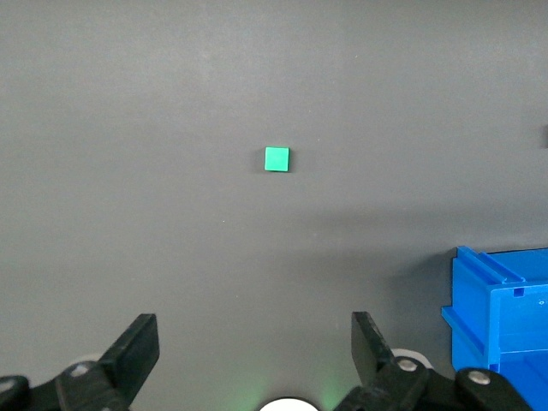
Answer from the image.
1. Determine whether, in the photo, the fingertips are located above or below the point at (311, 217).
below
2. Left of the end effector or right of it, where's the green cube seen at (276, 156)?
right
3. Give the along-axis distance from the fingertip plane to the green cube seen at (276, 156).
roughly 37.8 centimetres
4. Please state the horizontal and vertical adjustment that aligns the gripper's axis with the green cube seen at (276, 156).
1.0 centimetres to the right, 11.4 centimetres up
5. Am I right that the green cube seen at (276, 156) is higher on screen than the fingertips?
yes
